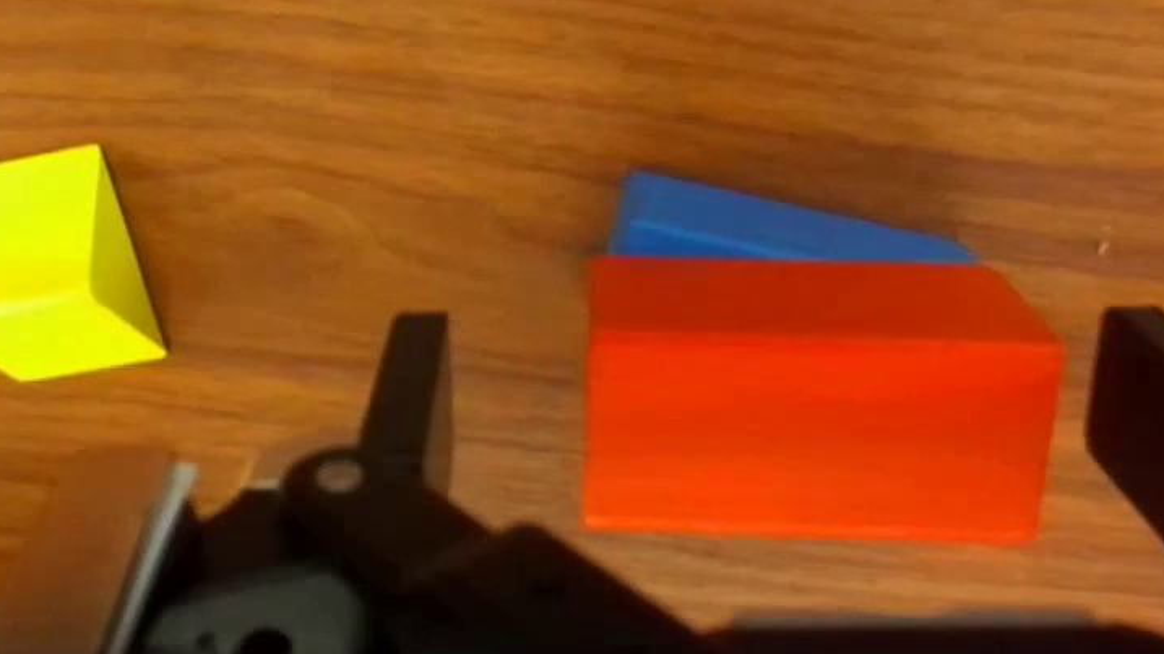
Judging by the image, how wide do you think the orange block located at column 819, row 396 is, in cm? 4.0 cm.
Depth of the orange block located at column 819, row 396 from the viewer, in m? 0.154 m.
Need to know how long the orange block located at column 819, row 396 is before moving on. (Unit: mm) 60 mm.
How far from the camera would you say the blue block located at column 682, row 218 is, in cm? 19.5 cm.
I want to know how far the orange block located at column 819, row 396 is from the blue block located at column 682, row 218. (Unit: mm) 49 mm.
